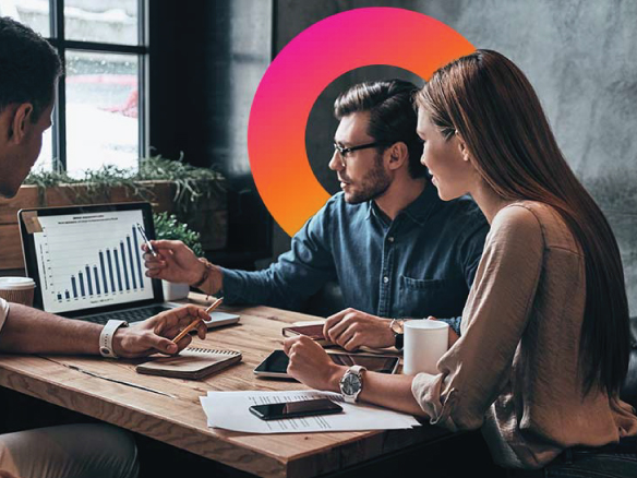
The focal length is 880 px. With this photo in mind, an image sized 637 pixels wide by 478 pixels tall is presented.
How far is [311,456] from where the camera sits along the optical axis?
149cm

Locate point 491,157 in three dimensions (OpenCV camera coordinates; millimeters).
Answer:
(355, -167, 1797)

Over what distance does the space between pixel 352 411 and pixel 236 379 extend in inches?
13.2

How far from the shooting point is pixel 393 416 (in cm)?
172

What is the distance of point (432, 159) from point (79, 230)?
1161mm

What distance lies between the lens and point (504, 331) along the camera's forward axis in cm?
165

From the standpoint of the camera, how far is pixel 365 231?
280 centimetres

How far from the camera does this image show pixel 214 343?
2277 millimetres

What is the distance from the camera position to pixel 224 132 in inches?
154

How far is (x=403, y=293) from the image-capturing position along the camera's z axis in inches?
105

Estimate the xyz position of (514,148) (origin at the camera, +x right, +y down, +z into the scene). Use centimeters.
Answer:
(40, -18, 179)

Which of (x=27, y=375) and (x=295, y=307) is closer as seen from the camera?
(x=27, y=375)

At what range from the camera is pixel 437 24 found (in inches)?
115

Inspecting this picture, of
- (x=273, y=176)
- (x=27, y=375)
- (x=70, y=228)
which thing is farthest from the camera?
(x=273, y=176)

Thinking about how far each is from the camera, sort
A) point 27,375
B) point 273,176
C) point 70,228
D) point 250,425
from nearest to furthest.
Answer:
point 250,425
point 27,375
point 70,228
point 273,176

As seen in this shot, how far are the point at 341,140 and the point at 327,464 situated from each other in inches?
56.6

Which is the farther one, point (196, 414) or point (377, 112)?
point (377, 112)

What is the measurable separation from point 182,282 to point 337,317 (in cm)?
65

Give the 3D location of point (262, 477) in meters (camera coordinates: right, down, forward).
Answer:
(-0.10, 0.42, 1.54)

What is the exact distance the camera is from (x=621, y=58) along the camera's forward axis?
313cm

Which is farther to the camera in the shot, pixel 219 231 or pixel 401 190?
pixel 219 231

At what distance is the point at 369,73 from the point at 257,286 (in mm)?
1573

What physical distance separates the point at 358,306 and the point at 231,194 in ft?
4.08
